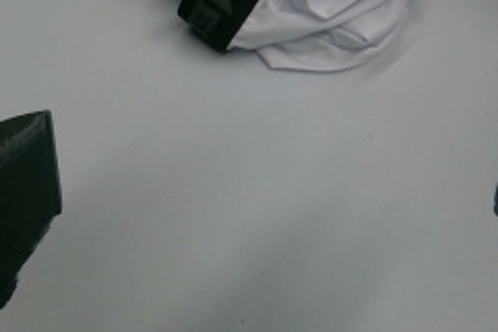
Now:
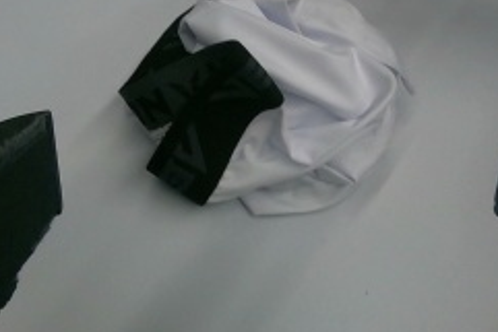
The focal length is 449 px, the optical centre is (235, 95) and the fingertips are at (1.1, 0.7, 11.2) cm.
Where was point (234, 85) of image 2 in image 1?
out of view
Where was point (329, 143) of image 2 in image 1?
[345, 2]
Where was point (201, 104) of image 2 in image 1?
out of view
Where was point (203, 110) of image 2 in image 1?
out of view
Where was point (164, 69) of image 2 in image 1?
out of view
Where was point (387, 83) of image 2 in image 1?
out of view
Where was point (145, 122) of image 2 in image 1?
out of view
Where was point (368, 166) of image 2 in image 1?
[381, 32]
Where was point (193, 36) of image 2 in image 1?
out of view
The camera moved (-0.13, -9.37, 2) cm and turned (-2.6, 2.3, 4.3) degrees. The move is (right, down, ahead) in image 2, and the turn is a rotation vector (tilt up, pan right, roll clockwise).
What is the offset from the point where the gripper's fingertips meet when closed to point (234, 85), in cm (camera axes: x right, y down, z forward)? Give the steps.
Same point in image 1: out of view, so can't triangulate
Depth by eye ≈ 21.6 cm
Right of the camera = (x − centre x) × depth ÷ focal length = (234 − 235) × 21.6 ÷ 449 = 0.0 cm
Down from the camera = (y − centre y) × depth ÷ focal length = (85 − 95) × 21.6 ÷ 449 = -0.5 cm
Offset = (right, down, depth) − fingertips = (0.0, -0.5, 21.6) − (1.1, 0.7, 11.2) = (-1.1, -1.2, 10.4) cm
Is that point where the fingertips would close? no
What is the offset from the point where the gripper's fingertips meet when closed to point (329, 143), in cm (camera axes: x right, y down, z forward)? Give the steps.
Same point in image 1: (345, 2)
Lens distortion: small
With the camera's turn undone = (345, 2) rotated by (2.6, -2.3, -4.3) degrees = (319, -26)
Parallax in y = -26 − 143 = -169 px
Pixels from centre = -26 − 95 = -121 px
Depth = (focal length × move down − pixels from centre × move ahead) ÷ parallax = (449 × (-9.37) − (-121) × 2) ÷ (-169) = (-4207.13 − (-242)) ÷ (-169) = -3965.13 ÷ (-169) = 23.5 cm
Right of the camera = (x − centre x) × depth ÷ focal length = (329 − 235) × 23.5 ÷ 449 = 4.9 cm
Down from the camera = (y − centre y) × depth ÷ focal length = (143 − 95) × 23.5 ÷ 449 = 2.5 cm
Offset = (right, down, depth) − fingertips = (4.9, 2.5, 23.5) − (1.1, 0.7, 11.2) = (3.8, 1.8, 12.3) cm
Is that point where the fingertips would close? no
